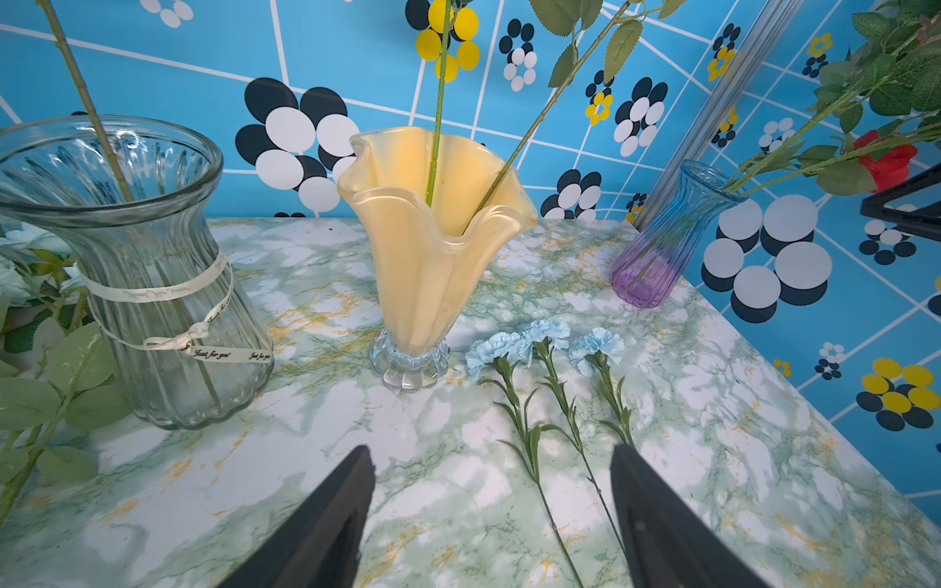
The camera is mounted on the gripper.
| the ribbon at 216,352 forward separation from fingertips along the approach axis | 132 mm |
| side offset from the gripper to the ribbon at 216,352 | 200 mm left |
